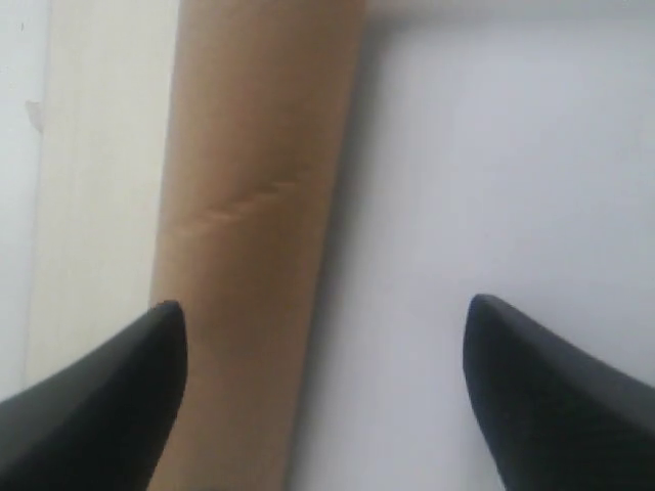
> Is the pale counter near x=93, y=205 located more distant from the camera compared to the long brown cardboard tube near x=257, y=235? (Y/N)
Y
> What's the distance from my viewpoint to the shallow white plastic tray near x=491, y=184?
Measured from the camera, the shallow white plastic tray near x=491, y=184 is 13.4 cm away.
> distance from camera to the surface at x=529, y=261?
From where the picture was taken, the surface at x=529, y=261 is about 12.7 cm away.
